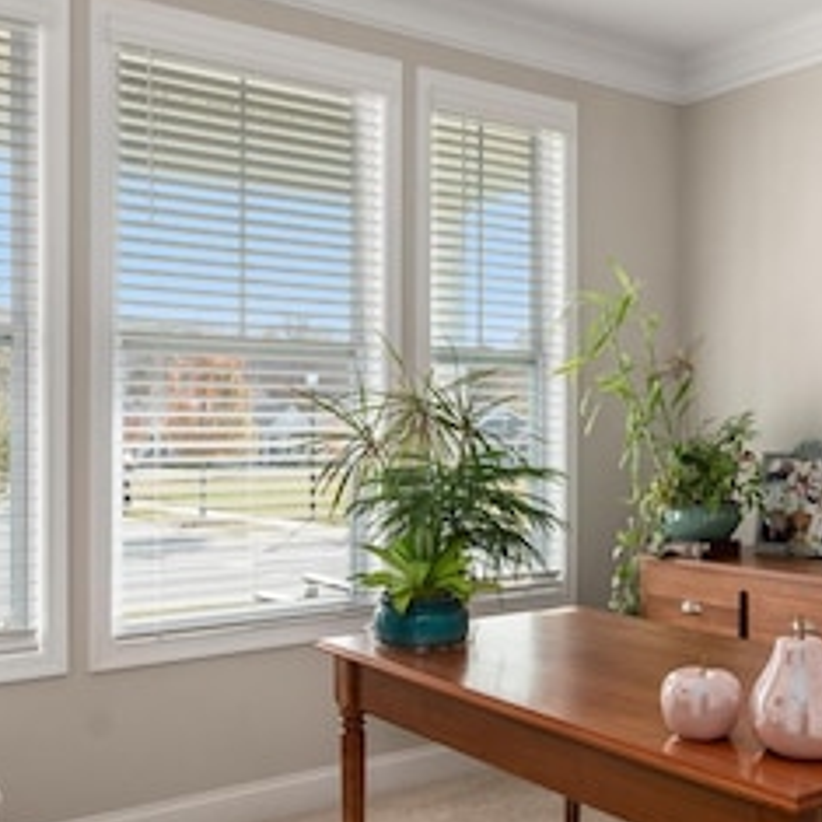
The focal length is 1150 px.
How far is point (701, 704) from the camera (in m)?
1.810
